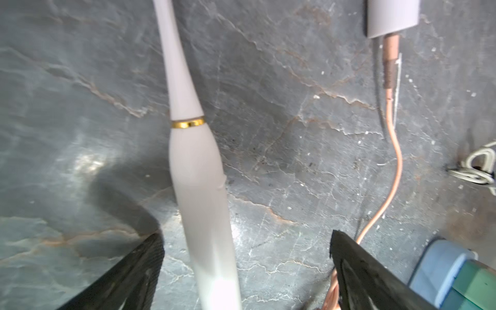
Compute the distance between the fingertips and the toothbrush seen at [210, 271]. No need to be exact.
1 inch
